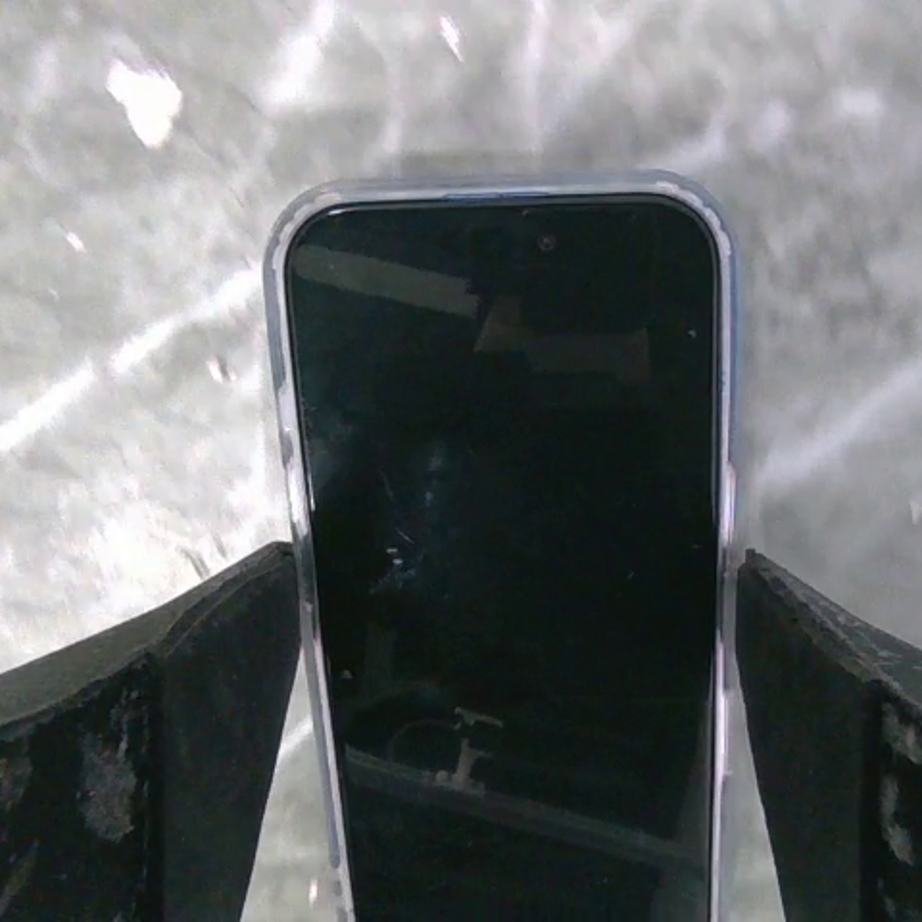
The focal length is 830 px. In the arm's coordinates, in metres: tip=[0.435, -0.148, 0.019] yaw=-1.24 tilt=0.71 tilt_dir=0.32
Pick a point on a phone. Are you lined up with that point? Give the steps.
Phone: at (509, 442)
Spot straight below the gripper: (523, 563)
Gap right in the picture: about -0.002 m
Gap up in the picture: about 0.022 m
Picture right, in the arm's axes = (cos(yaw), sin(yaw)) = (cos(-1.24), sin(-1.24)) = (0.325, -0.946)
Picture up, in the arm's axes = (-sin(yaw), cos(yaw)) = (0.946, 0.325)
Move = gap right * picture right + gap up * picture up = -0.002 * (0.325, -0.946) + 0.022 * (0.946, 0.325) = (0.020, 0.009) m
Goal = tip + move = (0.435, -0.148) + (0.020, 0.009) = (0.455, -0.139) m
Distance to move = sqrt(0.020^2 + 0.009^2) = 0.022 m
Lined up (within 0.02 m)? 0.022 >= 0.02, so no
